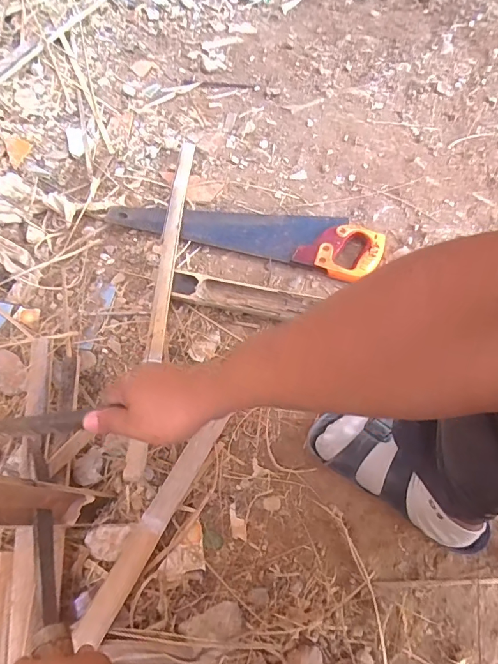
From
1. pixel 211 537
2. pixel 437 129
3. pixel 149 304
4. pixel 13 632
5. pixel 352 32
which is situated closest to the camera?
pixel 13 632

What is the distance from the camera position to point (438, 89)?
110.1 centimetres

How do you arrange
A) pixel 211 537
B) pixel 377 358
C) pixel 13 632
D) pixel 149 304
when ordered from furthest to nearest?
pixel 149 304 > pixel 211 537 > pixel 13 632 > pixel 377 358

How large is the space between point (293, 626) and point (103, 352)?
470mm

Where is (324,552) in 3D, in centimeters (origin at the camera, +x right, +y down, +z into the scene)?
(10.5, 30.6, 58.4)

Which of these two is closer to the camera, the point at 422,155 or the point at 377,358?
the point at 377,358

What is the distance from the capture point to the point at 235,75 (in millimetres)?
1134

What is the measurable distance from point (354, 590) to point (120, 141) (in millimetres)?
971

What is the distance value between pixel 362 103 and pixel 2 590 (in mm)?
1187

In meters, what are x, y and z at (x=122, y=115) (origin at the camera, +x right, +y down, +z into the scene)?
(-0.305, -0.521, 1.011)

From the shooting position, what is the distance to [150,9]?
1.256 metres

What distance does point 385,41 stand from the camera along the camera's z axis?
3.985ft

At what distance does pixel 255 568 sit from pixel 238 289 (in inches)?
16.78

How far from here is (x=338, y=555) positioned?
23.00 inches

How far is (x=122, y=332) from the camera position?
0.709 metres

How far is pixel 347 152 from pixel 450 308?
2.717 ft

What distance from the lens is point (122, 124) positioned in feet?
3.241

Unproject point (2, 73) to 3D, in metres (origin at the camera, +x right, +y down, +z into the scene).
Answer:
(-0.614, -0.642, 1.047)

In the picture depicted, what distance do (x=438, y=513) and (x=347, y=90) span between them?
1.034 metres

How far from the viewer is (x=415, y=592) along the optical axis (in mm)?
572

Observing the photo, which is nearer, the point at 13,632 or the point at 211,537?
the point at 13,632

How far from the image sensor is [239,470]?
0.614 meters
